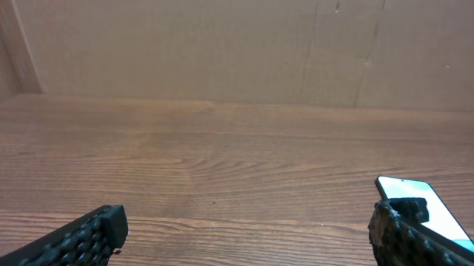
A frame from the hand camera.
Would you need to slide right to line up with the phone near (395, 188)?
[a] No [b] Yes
b
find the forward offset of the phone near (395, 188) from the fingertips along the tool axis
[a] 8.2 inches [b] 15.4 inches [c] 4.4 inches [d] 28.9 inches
a
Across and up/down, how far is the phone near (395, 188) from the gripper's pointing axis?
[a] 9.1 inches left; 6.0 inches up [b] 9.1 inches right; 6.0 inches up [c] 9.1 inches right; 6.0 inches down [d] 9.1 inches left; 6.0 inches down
c
